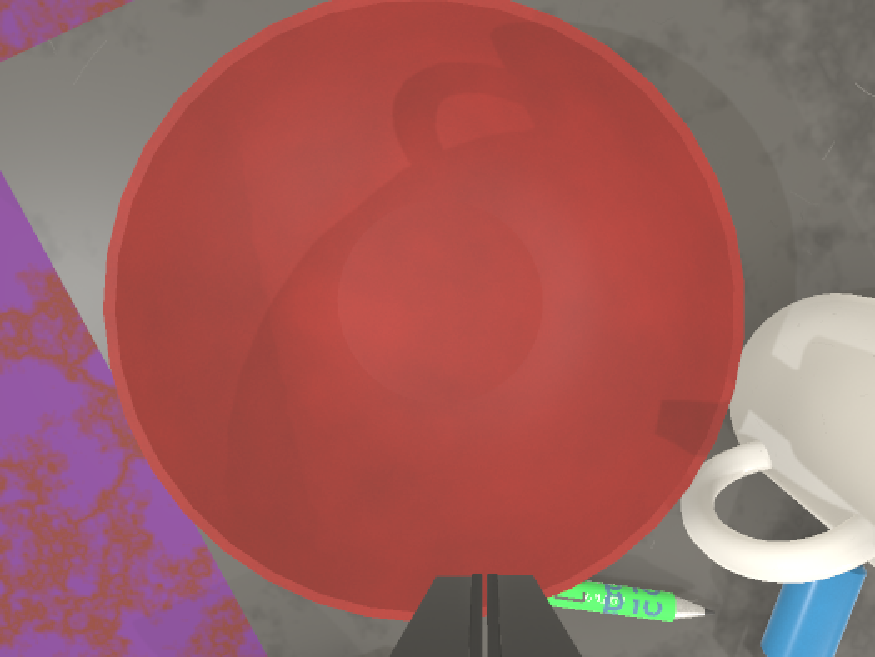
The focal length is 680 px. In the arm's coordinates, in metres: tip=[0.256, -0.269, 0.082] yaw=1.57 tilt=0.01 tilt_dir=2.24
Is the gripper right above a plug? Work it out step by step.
Plug: pixel (807, 631)
Spot straight below the gripper: (480, 412)
Offset right in the image ≈ 0.116 m
Offset up in the image ≈ -0.078 m
Image right, in the arm's axes = (cos(yaw), sin(yaw)) = (cos(1.57), sin(1.57)) = (0.001, 1.000)
Image up, in the arm's axes = (-sin(yaw), cos(yaw)) = (-1.000, 0.001)
Move = offset right × image right + offset up × image up = 0.116 × (0.001, 1.000) + (-0.078) × (-1.000, 0.001) = (0.078, 0.116) m
Goal = tip + move = (0.256, -0.269) + (0.078, 0.116) = (0.334, -0.153) m
Distance to move = √(0.078² + 0.116²) = 0.140 m
Lined up (within 0.02 m)? 0.140 ≥ 0.02, so no
